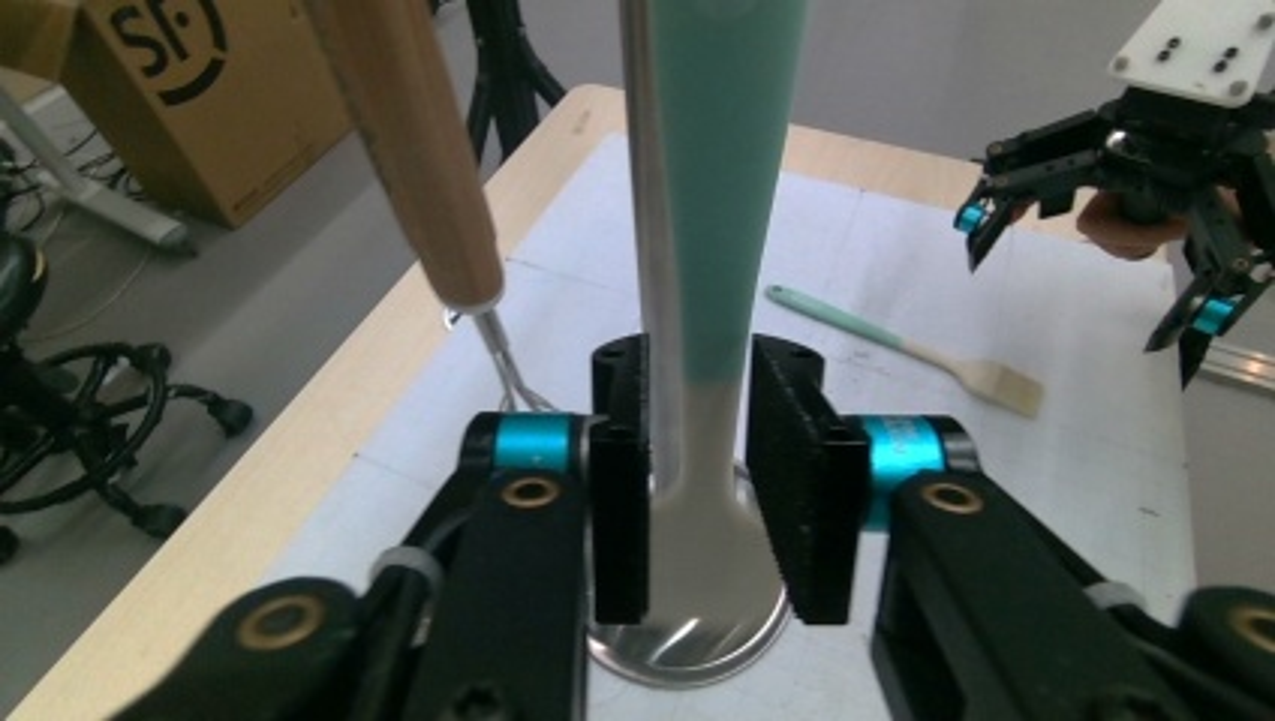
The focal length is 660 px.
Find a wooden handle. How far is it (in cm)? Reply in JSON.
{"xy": [377, 37], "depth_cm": 9.4}
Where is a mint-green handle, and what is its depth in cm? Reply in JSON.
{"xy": [780, 292], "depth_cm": 50.7}
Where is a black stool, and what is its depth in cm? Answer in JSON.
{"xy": [118, 380], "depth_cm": 120.5}
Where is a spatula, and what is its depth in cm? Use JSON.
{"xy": [990, 380], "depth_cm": 45.0}
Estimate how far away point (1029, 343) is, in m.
0.47
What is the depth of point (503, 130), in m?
1.47
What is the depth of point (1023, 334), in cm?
47.8
